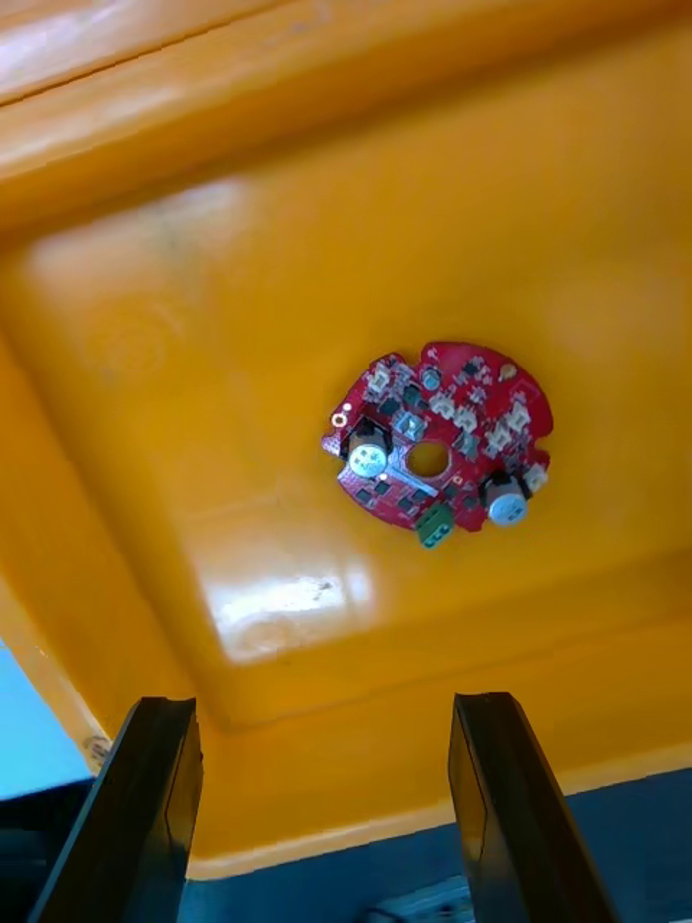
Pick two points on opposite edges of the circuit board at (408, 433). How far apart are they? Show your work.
Physical size ≈ 8.5 cm
Edges: (329, 430), (537, 440)
Size in pixels = √((537 − 329)² + (440 − 430)²) = 208 px
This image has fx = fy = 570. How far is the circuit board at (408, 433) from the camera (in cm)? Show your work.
Distance from the camera = focal length × physical size ÷ size in pixels = 570 × 8.5 ÷ 208 = 23.3 cm
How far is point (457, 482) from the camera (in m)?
0.245
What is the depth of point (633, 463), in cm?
25.4
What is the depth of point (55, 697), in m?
0.212
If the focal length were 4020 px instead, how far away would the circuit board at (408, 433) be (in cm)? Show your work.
Distance from the camera = focal length × physical size ÷ size in pixels = 4020 × 8.5 ÷ 208 = 164.3 cm
